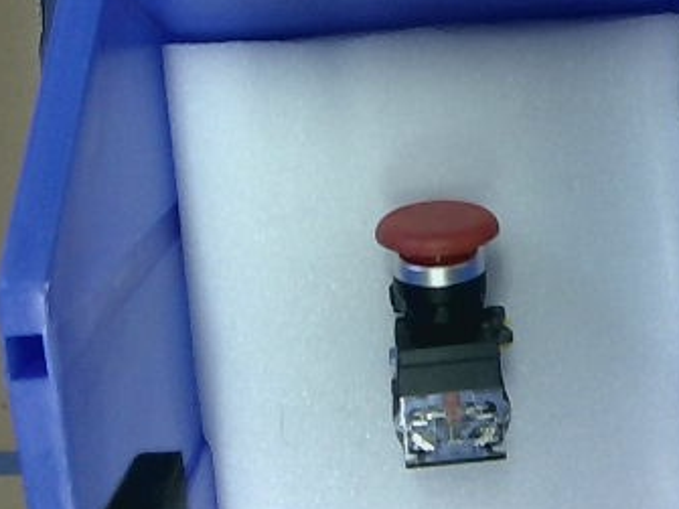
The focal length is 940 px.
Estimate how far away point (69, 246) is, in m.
0.219
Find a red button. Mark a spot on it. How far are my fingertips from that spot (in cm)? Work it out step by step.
Where the fingertips would meet: pixel (477, 471), depth ≈ 16.0 cm
Red button: pixel (432, 232), depth ≈ 27.7 cm
Ahead = object depth - fingertip depth = 27.7 - 16.0 = 11.7 cm
Right of the fingertips ≈ -0.4 cm
Down from the fingertips ≈ -2.8 cm
Total distance = sqrt(ahead^2 + right^2 + down^2) = sqrt(11.7^2 + (-0.4)^2 + (-2.8)^2) = 12.0 cm
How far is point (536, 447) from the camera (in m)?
0.322
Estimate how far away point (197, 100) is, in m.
0.298
